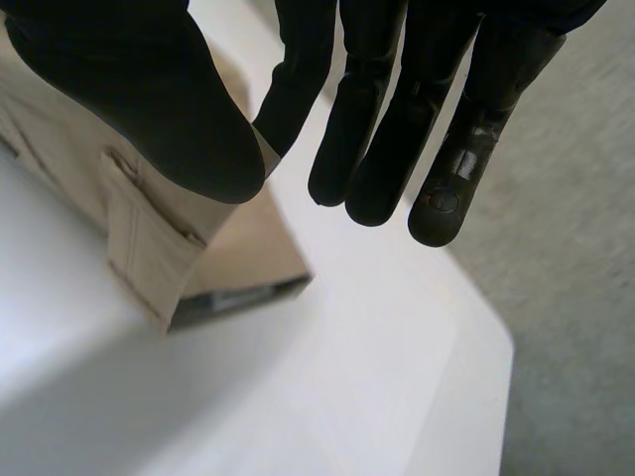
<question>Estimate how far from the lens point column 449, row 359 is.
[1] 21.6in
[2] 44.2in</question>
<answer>1</answer>
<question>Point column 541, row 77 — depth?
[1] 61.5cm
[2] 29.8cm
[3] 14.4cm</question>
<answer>1</answer>
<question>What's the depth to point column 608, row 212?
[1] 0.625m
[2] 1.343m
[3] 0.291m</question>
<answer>1</answer>
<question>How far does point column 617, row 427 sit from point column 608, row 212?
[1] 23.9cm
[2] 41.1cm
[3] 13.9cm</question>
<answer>2</answer>
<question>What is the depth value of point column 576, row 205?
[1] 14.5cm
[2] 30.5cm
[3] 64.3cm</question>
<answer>3</answer>
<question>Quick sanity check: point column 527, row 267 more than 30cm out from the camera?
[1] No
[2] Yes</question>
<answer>2</answer>
